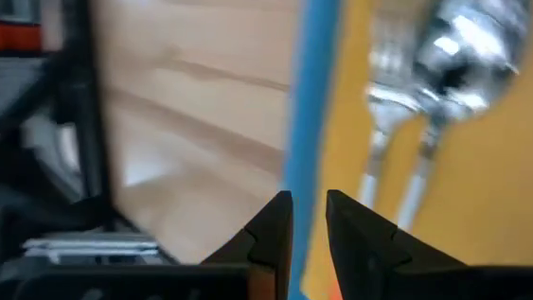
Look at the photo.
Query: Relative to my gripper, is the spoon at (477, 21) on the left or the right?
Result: I'm going with right.
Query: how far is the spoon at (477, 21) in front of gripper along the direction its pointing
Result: Around 28 mm to go.
